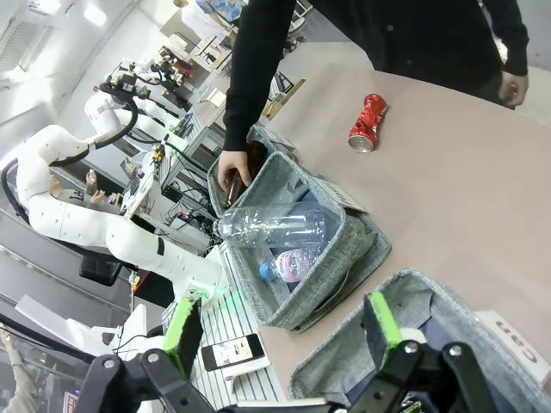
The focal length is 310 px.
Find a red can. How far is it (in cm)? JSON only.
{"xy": [366, 123], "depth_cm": 58.4}
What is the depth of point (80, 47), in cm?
349.1
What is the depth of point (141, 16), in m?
4.228
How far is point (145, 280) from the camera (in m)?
2.315
